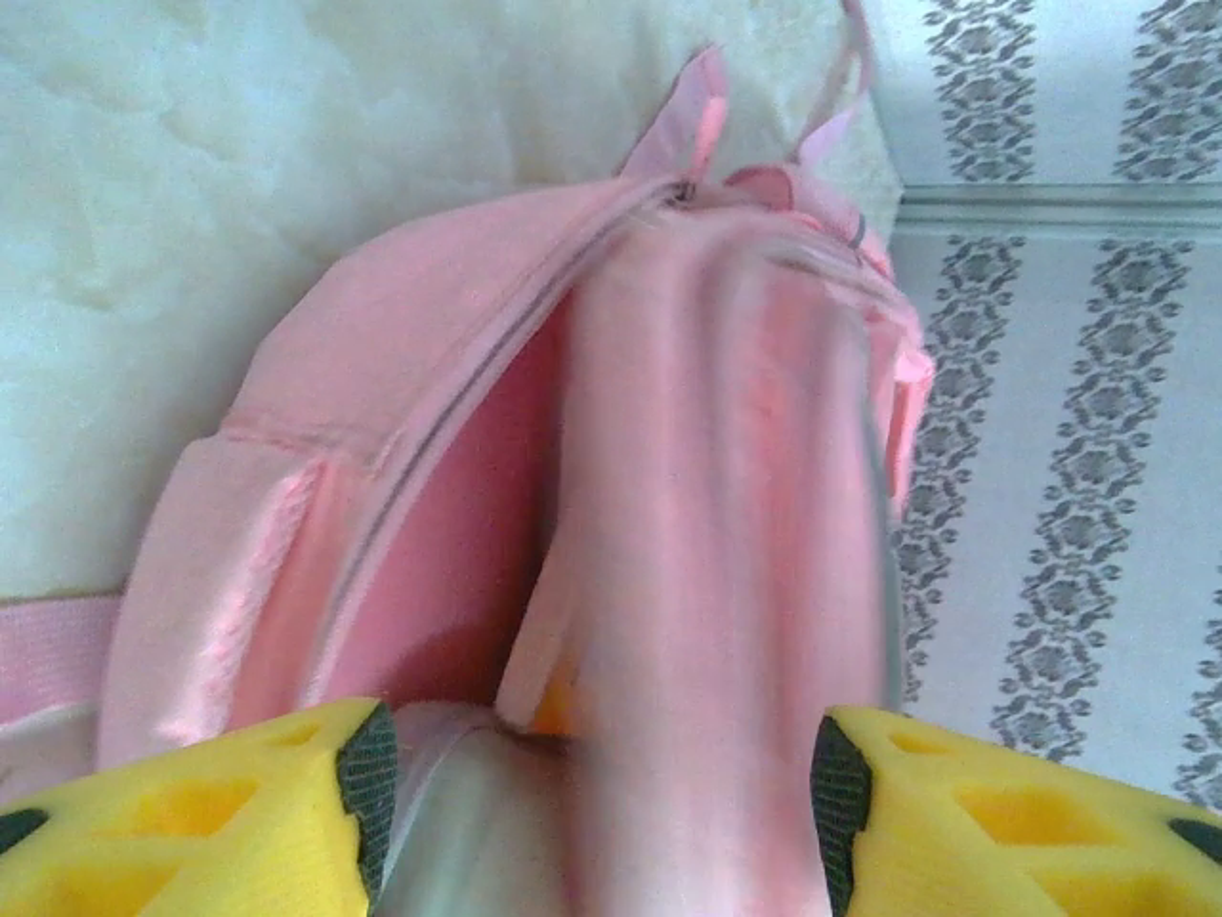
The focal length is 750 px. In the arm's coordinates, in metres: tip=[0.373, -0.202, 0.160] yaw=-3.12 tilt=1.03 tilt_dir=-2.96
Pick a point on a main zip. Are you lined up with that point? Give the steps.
Main zip: at (478, 383)
Where the gripper would land if it went straight down: (51, 510)
Error right in the picture ≈ 0.049 m
Error up in the picture ≈ 0.030 m
Picture right, in the arm's axes = (cos(yaw), sin(yaw)) = (cos(-3.12), sin(-3.12)) = (-1.000, -0.022)
Picture up, in the arm's axes = (-sin(yaw), cos(yaw)) = (0.022, -1.000)
Move = error right × picture right + error up × picture up = 0.049 × (-1.000, -0.022) + 0.030 × (0.022, -1.000) = (-0.048, -0.031) m
Goal = tip + move = (0.373, -0.202) + (-0.048, -0.031) = (0.325, -0.233) m
Distance to move = √((-0.048)² + (-0.031)²) = 0.057 m
Lined up (within 0.02 m)? 0.057 ≥ 0.02, so no
